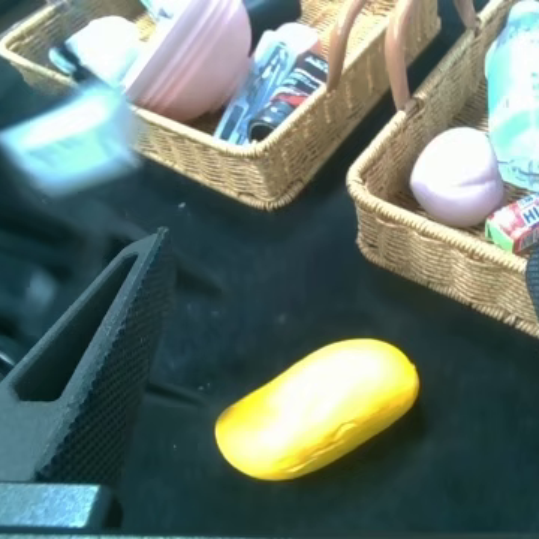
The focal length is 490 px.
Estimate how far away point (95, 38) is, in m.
0.480
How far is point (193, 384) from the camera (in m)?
0.333
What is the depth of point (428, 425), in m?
0.287
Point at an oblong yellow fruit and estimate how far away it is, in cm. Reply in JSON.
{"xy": [336, 399], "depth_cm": 26.4}
